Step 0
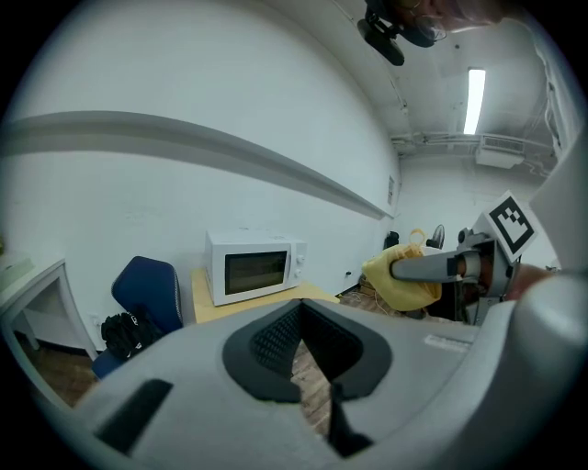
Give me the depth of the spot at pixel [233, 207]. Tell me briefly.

Roughly 830 mm.

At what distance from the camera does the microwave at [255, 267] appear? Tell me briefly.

The microwave at [255, 267] sits about 536 mm away.

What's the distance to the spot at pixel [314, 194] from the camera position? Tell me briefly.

About 1284 mm.

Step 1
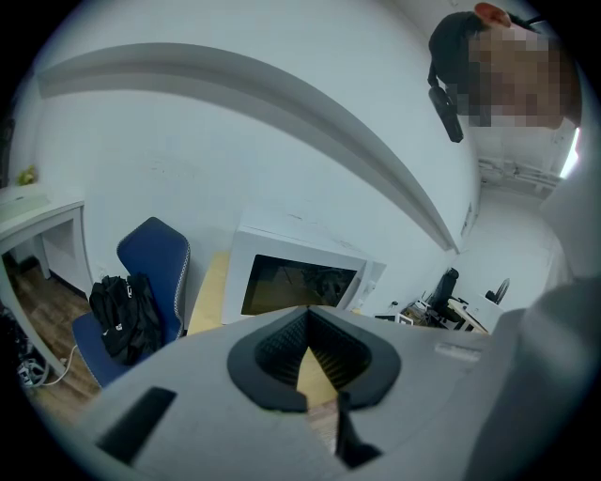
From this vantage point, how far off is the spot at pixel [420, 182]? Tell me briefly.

Approximately 731 mm.

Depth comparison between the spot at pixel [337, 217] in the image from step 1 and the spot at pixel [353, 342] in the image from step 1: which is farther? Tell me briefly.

The spot at pixel [337, 217] in the image from step 1 is farther.

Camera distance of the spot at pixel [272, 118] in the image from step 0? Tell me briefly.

Around 707 mm.

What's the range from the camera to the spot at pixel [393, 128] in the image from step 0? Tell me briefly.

Around 1996 mm.

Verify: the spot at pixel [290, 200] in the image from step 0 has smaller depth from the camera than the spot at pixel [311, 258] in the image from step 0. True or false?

true

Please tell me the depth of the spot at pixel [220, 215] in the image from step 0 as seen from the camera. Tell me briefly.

786 mm from the camera.

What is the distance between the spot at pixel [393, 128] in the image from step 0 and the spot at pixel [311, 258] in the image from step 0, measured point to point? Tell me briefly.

approx 2935 mm

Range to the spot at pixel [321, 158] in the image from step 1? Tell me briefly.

The depth is 645 mm.

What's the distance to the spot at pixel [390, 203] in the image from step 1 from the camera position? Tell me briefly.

About 912 mm.

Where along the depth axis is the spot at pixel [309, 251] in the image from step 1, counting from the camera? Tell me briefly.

Looks like 282 mm.

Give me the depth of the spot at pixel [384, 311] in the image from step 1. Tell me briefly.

1492 mm or so.

